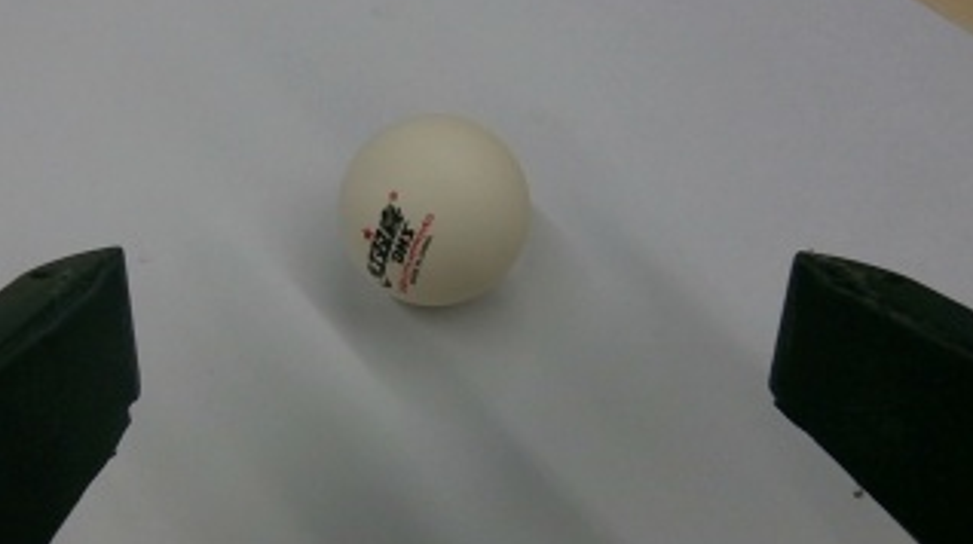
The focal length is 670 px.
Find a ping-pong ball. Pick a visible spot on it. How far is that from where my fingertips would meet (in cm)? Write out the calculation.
Where the fingertips would meet: at (449, 270), depth ≈ 11.2 cm
Ping-pong ball: at (436, 209), depth ≈ 12.2 cm
Forward = object depth - fingertip depth = 12.2 - 11.2 = 1.0 cm
Right of the fingertips ≈ -0.2 cm
Down from the fingertips ≈ -1.1 cm
Total distance = √(forward² + right² + down²) = √(1.0² + (-0.2)² + (-1.1)²) = 1.5 cm
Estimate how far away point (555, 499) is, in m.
0.134
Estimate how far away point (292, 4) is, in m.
0.190
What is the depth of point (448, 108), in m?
0.177
